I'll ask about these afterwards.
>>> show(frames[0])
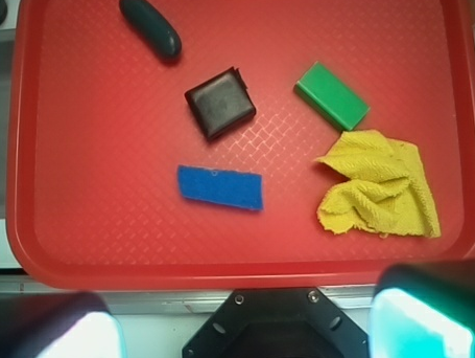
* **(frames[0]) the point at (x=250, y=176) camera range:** 10.9 inches
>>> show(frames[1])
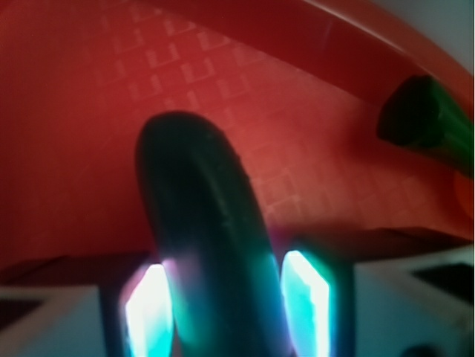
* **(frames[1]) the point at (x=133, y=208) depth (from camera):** 2.6 inches
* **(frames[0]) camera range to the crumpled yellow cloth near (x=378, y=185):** 10.8 inches
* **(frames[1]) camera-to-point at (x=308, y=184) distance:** 2.7 inches
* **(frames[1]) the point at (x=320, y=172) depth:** 2.7 inches
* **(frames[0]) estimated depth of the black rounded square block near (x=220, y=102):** 10.9 inches
